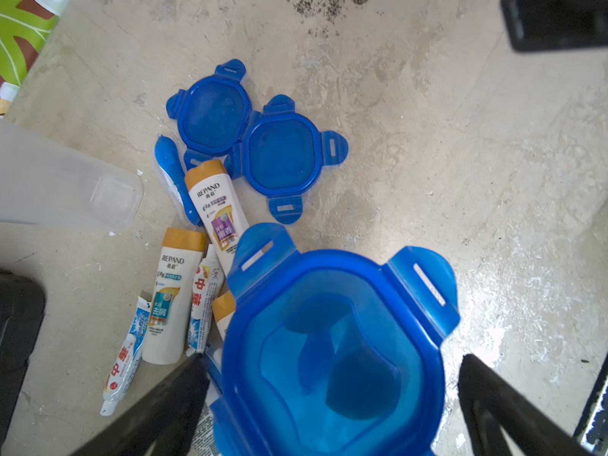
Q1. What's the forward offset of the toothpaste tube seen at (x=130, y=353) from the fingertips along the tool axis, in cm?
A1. Around 11.0 centimetres.

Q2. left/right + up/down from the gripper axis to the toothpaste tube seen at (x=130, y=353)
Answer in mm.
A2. Left 200 millimetres / down 132 millimetres.

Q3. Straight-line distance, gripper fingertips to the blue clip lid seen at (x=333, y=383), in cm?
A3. Around 0.7 centimetres.

